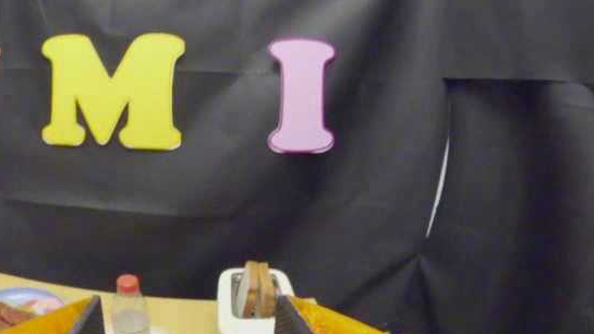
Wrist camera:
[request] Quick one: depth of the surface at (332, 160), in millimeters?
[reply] Looks like 884 millimeters.
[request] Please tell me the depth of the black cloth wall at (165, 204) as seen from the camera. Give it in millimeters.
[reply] 782 millimeters from the camera.
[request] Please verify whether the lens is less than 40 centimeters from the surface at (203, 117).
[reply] No.
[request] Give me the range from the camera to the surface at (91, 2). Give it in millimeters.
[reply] I'd estimate 655 millimeters.
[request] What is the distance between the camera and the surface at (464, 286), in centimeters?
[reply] It's roughly 77 centimeters from the lens.
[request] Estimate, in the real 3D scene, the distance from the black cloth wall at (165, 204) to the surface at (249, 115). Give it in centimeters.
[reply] It's about 31 centimeters.
